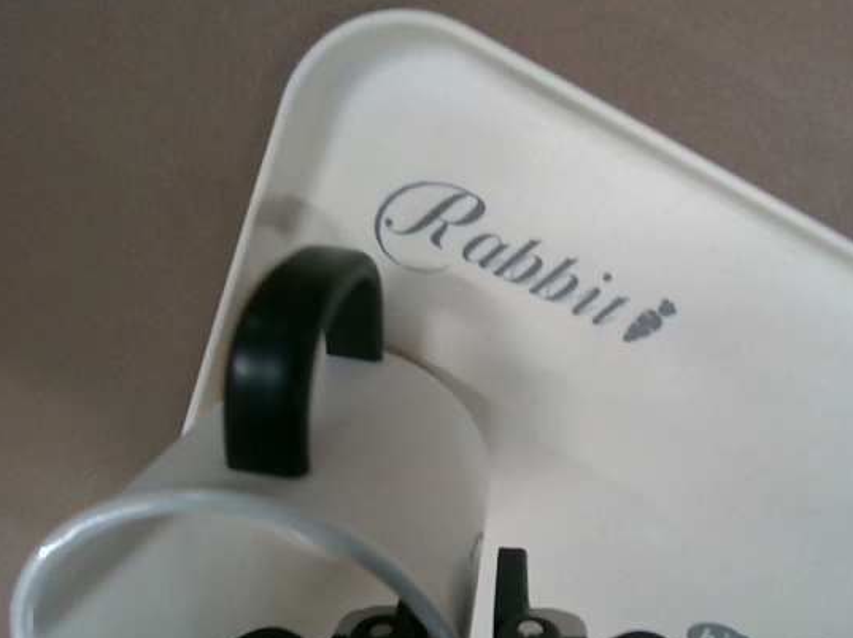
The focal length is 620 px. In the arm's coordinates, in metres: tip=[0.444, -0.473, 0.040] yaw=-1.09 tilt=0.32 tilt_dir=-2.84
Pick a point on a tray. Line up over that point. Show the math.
Tray: pixel (745, 426)
Going straight down, the gripper lands at: (485, 505)
Error right in the image ≈ 0.081 m
Error up in the image ≈ 0.032 m
Image right, in the arm's axes = (cos(yaw), sin(yaw)) = (cos(-1.09), sin(-1.09)) = (0.462, -0.887)
Image up, in the arm's axes = (-sin(yaw), cos(yaw)) = (0.887, 0.462)
Move = error right × image right + error up × image up = 0.081 × (0.462, -0.887) + 0.032 × (0.887, 0.462) = (0.066, -0.057) m
New position = tip + move = (0.444, -0.473) + (0.066, -0.057) = (0.510, -0.530) m
Distance to move = √(0.066² + (-0.057)²) = 0.087 m
Lined up before the move (within 0.02 m)? 0.087 ≥ 0.02, so no
